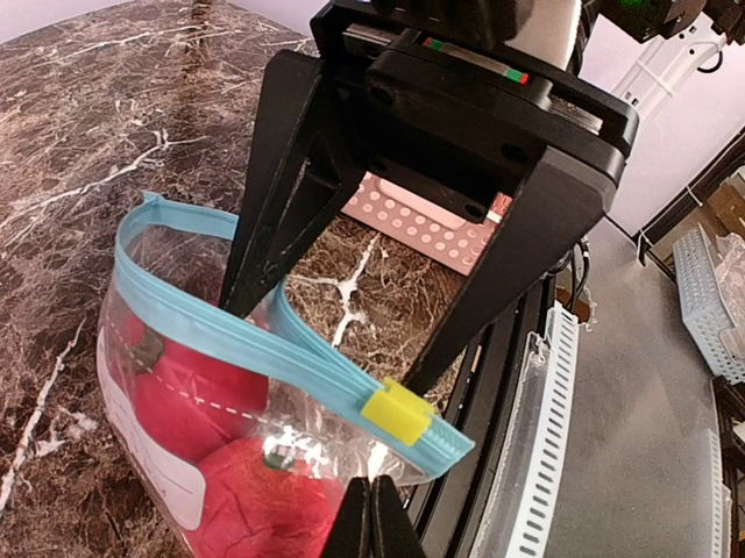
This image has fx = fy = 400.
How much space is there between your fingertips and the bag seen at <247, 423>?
38 millimeters

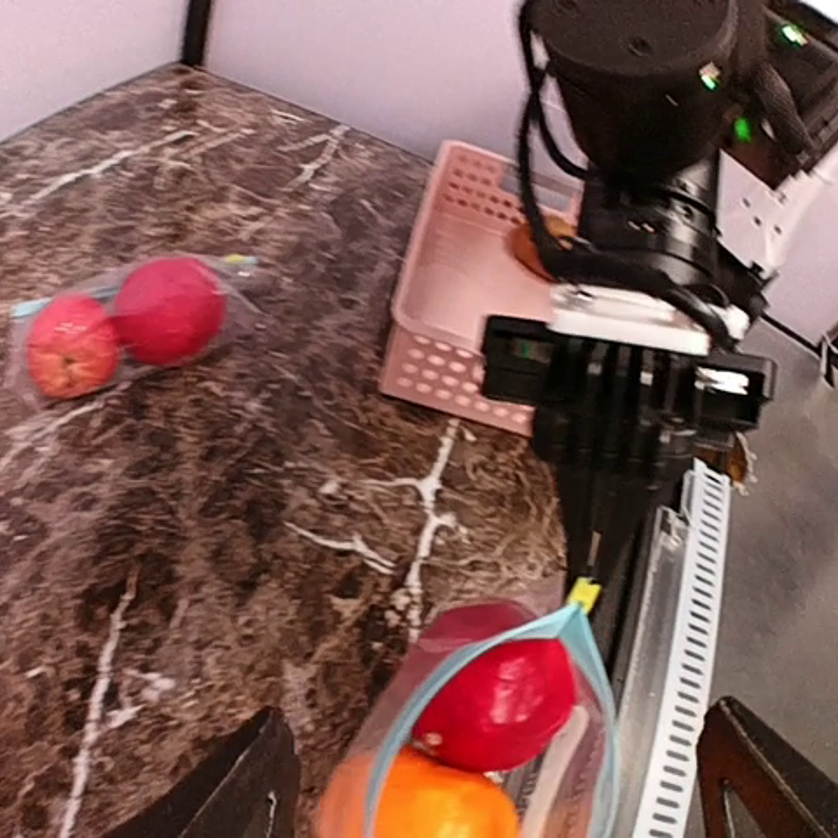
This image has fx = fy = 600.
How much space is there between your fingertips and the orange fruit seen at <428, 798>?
123 millimeters

